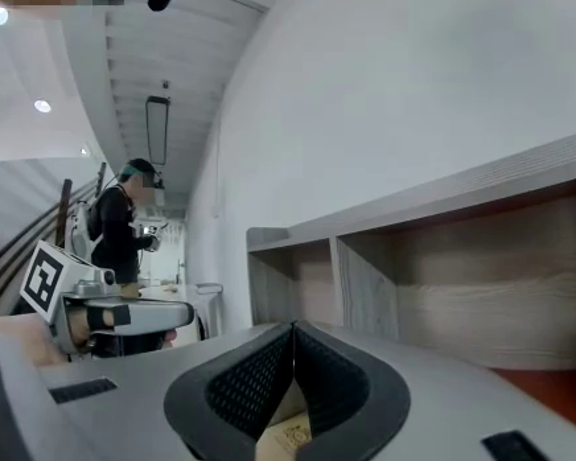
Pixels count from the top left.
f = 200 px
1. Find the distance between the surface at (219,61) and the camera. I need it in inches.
50.9
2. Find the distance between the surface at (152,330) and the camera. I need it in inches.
6.7
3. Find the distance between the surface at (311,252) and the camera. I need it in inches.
18.7
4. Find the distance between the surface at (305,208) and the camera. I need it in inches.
19.5
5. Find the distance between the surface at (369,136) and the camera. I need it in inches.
12.6
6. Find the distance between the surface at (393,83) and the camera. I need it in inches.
10.4
